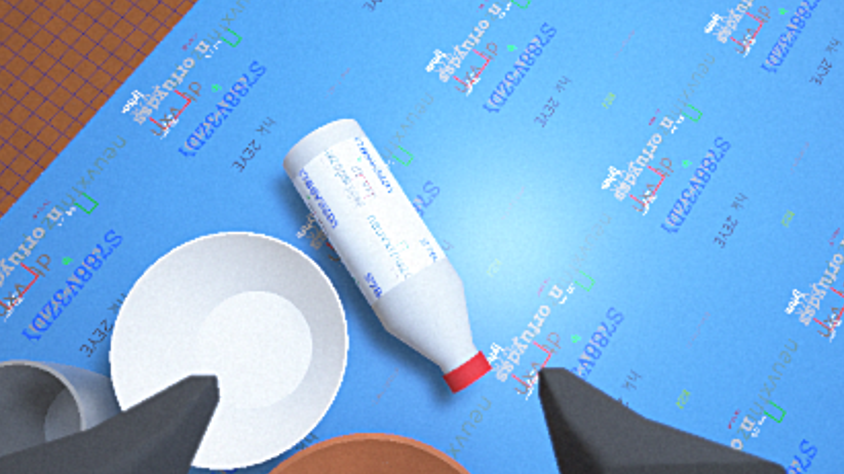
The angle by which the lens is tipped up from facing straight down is 12 degrees.
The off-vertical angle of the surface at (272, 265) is 25 degrees.
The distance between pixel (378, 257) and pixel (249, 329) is 4.3 inches.
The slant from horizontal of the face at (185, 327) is 64 degrees.
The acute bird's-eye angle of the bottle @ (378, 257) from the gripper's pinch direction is 58 degrees.
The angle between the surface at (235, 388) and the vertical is 90 degrees.
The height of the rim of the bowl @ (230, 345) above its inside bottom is 2.4 inches.
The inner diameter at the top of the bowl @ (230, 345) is 5.2 inches.
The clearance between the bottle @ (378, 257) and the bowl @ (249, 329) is 0.9 inches.
